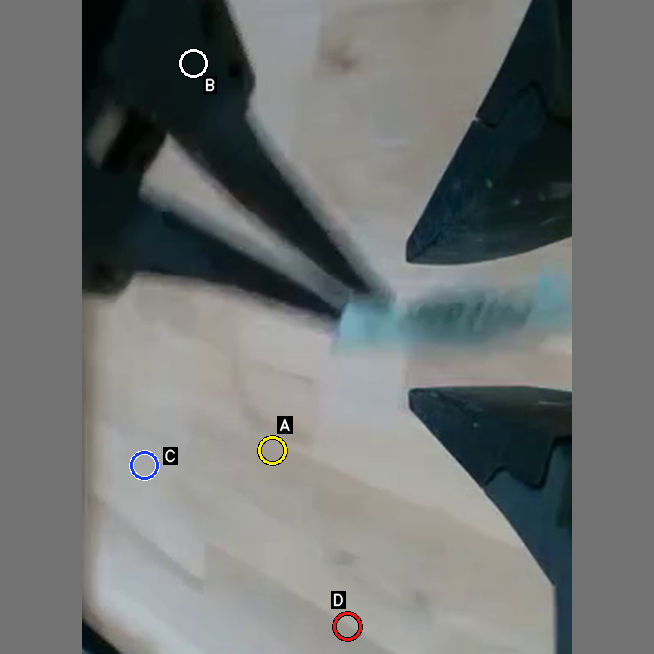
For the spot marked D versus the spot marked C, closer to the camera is the spot marked D.
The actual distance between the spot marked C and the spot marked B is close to 36.4 cm.
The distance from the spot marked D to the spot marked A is 11.5 cm.
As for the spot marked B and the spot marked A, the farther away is the spot marked A.
